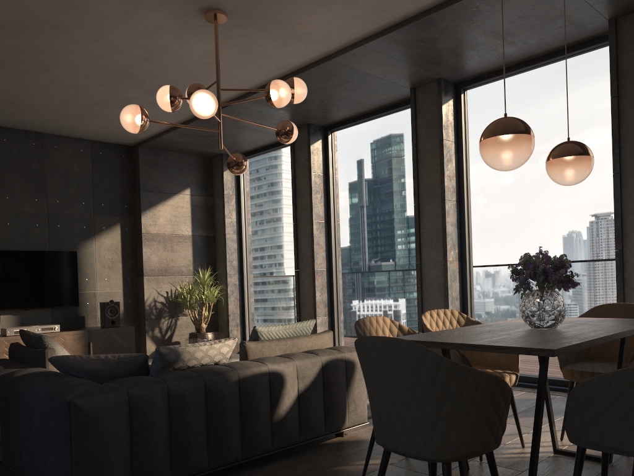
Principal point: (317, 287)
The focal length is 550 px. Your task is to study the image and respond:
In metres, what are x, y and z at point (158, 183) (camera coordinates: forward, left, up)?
(7.80, 2.26, 1.50)

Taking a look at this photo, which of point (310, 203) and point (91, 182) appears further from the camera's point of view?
point (91, 182)

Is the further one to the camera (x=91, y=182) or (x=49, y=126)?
(x=91, y=182)

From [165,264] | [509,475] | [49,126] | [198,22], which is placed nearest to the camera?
[509,475]

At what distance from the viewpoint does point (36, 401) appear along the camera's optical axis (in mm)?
2626

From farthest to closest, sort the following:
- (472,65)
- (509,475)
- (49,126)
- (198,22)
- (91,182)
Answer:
(91,182)
(49,126)
(472,65)
(198,22)
(509,475)

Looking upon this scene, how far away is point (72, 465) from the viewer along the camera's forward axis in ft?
7.81

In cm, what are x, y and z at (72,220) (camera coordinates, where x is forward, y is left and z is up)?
(716, 320, 88)

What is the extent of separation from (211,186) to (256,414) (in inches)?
235

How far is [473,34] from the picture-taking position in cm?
445

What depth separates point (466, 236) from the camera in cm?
554

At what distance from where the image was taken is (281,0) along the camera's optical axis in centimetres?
391

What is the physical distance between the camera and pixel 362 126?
6540 millimetres

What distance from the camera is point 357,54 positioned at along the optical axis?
15.6 ft

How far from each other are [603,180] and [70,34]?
450 cm

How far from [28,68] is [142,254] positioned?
3.10 m

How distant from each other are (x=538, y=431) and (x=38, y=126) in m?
6.66

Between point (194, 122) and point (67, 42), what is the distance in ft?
7.20

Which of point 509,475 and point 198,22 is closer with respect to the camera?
point 509,475

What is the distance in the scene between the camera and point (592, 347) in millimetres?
3586

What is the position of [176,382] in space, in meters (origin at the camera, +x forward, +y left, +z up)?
(2.74, 0.71, -0.47)

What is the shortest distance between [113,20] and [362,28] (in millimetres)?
1912

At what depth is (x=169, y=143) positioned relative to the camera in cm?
748
